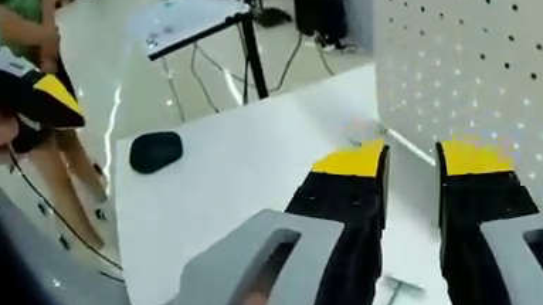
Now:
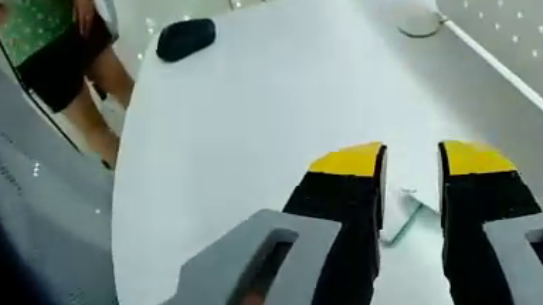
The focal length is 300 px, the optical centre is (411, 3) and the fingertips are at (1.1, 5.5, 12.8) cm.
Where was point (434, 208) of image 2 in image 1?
[413, 283]
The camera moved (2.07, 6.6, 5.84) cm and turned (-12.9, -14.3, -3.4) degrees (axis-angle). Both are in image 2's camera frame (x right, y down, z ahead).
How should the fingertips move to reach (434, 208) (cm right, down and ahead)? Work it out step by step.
In image 1: (413, 283)
Lens distortion: too large to triangulate
Depth by eye ≈ 17.0 cm
Right of the camera ≈ 1.5 cm
Down from the camera ≈ 14.1 cm
Offset = (right, down, depth) - fingertips = (1.5, 14.1, 17.0) - (1.1, 5.5, 12.8) = (0.4, 8.6, 4.2) cm
Would closing now pinch that exact spot? no
